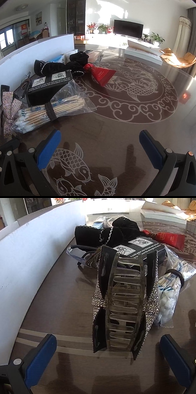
- What distance separates the black box at (x=140, y=249) from the camera? Tell me briefly.
- Looks like 16.1 cm.
- In this picture, how far from the camera is the white board at (x=10, y=265)? Tell me briefly.
- That's 11.9 cm.
- Checking: how far is the surface at (x=83, y=245) from my camera right now? Tell me briefly.
- 19.5 cm or so.
- I want to know how far the white board at (x=10, y=265) is from the black box at (x=140, y=249). Tell me briefly.
- About 17.5 cm.
- Can you tell how far the surface at (x=134, y=342) is from the camera? Tell me briefly.
- It's 9.3 cm away.
